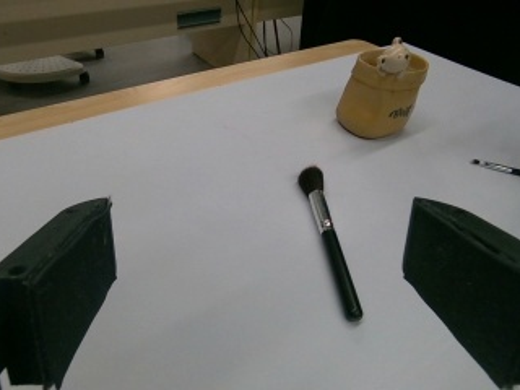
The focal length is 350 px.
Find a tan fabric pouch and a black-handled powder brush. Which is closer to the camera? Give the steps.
Tan fabric pouch: at (376, 93), depth ~ 36.8 cm
Black-handled powder brush: at (329, 239), depth ~ 27.5 cm
Compare the depths: 27.5 < 36.8
Answer: black-handled powder brush
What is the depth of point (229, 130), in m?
0.407
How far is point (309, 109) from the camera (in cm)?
45.1
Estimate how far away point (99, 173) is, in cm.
34.4
